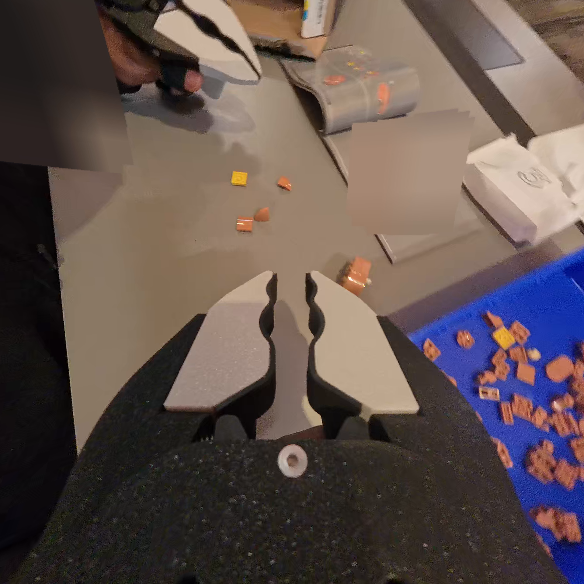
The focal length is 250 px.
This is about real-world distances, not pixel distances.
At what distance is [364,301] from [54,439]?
301mm

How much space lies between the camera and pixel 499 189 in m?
0.270

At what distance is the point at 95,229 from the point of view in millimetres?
256

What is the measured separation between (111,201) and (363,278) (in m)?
0.278

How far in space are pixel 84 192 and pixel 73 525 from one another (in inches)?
12.94

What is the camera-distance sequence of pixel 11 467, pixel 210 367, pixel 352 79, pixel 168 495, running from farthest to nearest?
pixel 352 79
pixel 11 467
pixel 210 367
pixel 168 495

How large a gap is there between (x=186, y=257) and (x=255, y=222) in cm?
8.3

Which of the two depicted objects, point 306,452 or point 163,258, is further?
point 163,258

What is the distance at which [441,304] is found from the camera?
0.838 feet

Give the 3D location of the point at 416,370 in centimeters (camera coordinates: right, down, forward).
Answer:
(3.8, 2.4, 7.4)

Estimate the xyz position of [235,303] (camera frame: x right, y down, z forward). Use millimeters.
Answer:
(-23, 5, 100)

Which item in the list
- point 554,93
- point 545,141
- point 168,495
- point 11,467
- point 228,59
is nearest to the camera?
point 168,495

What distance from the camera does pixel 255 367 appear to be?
0.241 ft

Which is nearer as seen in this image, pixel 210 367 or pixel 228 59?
pixel 210 367

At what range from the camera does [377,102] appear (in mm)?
291

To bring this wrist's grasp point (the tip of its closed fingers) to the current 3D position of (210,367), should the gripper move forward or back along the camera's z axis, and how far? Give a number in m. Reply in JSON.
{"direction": "back", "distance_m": 0.071}

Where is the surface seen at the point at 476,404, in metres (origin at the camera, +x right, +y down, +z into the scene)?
(0.171, 0.104, 0.226)

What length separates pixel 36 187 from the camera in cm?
25.7

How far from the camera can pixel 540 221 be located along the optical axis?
10.14 inches

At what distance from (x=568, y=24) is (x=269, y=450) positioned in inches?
140.40

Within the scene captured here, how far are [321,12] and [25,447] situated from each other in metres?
0.587

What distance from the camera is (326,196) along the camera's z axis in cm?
28.8

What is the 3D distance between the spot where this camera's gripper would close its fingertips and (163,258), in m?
0.171

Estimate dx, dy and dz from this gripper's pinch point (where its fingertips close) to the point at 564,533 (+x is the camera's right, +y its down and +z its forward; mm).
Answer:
(214, 200, 49)

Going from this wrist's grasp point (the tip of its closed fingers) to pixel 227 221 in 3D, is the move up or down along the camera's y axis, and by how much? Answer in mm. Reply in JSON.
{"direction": "up", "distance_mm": 68}

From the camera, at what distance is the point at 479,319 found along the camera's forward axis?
251mm
